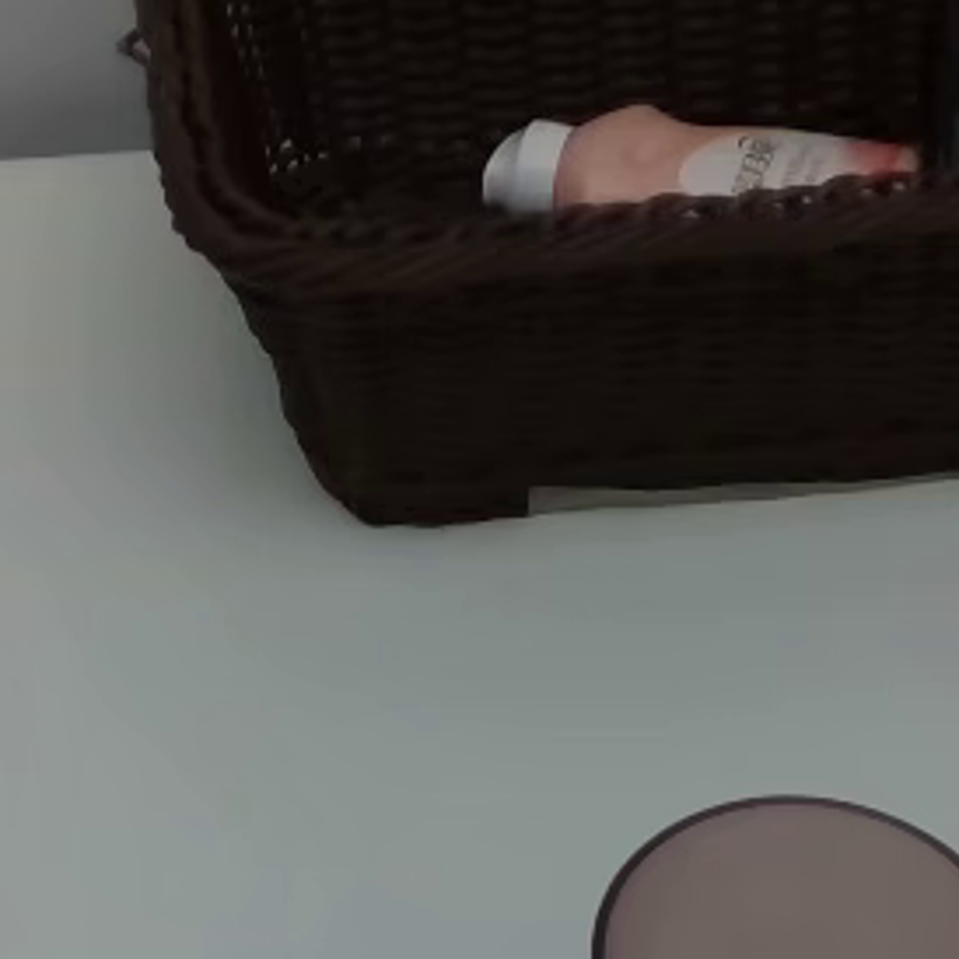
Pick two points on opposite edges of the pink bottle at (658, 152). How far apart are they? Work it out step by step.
True size: about 9.6 cm
Endpoints: (489, 168), (841, 136)
Size in the image = sqrt((841 - 489)^2 + (168 - 136)^2) = 353 px
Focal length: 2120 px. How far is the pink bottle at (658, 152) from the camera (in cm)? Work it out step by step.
Distance from the camera = focal length * true size / size in the image = 2120 * 9.6 / 353 = 57.7 cm
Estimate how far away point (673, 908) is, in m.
0.366
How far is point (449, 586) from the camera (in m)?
0.526
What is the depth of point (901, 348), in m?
0.502
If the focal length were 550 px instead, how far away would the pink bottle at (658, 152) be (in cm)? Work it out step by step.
Distance from the camera = focal length * true size / size in the image = 550 * 9.6 / 353 = 15.0 cm
